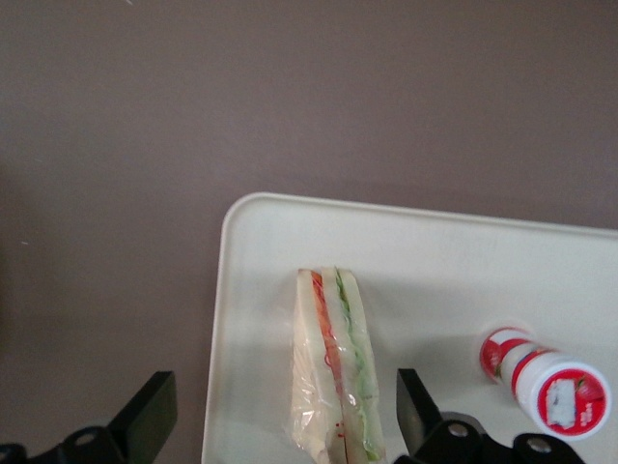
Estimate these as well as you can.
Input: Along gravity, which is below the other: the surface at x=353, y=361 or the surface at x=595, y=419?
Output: the surface at x=353, y=361
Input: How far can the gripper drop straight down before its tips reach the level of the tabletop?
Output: 0.157 m
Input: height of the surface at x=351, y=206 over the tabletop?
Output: 0.000 m
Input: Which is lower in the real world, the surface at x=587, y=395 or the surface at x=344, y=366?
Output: the surface at x=344, y=366
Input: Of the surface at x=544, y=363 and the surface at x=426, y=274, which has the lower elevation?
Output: the surface at x=426, y=274
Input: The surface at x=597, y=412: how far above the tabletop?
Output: 0.092 m
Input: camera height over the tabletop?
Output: 0.318 m
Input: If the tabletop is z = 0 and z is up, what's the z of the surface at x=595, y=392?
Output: 0.092 m
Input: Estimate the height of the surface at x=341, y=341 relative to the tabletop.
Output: 0.048 m
